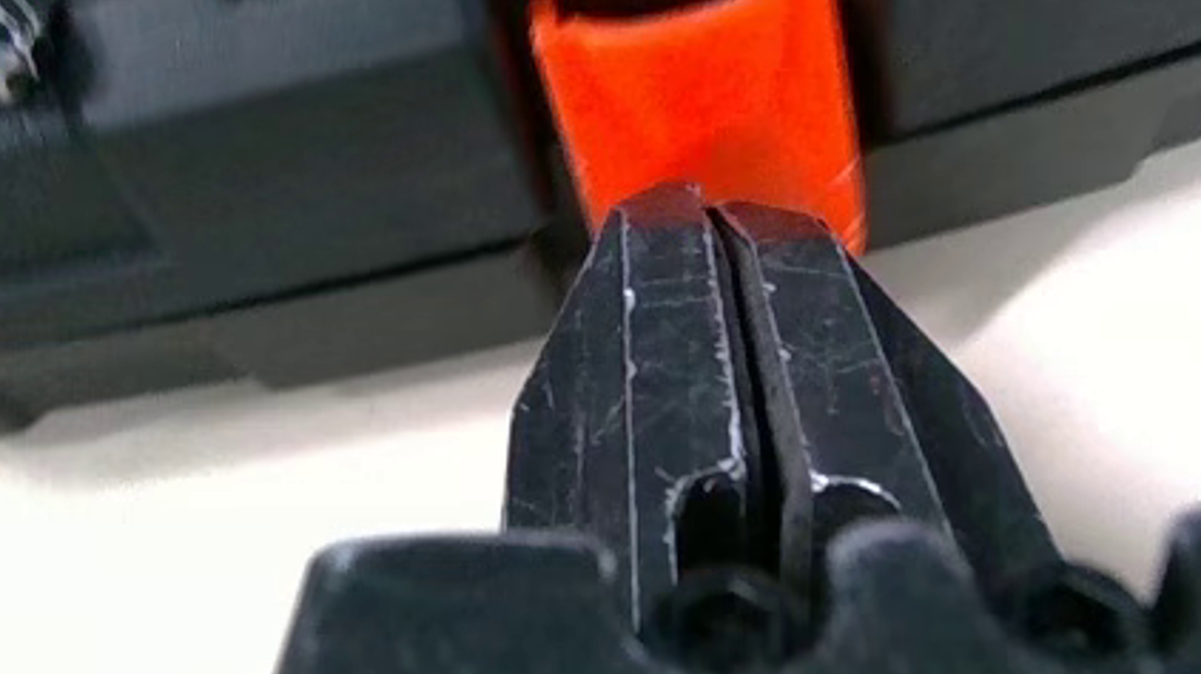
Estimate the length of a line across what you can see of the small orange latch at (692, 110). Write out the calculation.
Physical span ≈ 2.9 cm
Endpoints: (561, 131), (850, 85)
Span in the image = √((850 − 561)² + (131 − 85)²) = 293 px
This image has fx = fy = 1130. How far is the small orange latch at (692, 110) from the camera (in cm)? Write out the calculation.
Depth = focal length × physical span ÷ span in the image = 1130 × 2.9 ÷ 293 = 11.2 cm
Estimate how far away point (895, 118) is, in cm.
11.6
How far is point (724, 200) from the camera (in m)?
0.111
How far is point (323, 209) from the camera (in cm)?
11.4
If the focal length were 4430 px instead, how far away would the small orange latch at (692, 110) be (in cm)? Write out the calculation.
Depth = focal length × physical span ÷ span in the image = 4430 × 2.9 ÷ 293 = 43.8 cm
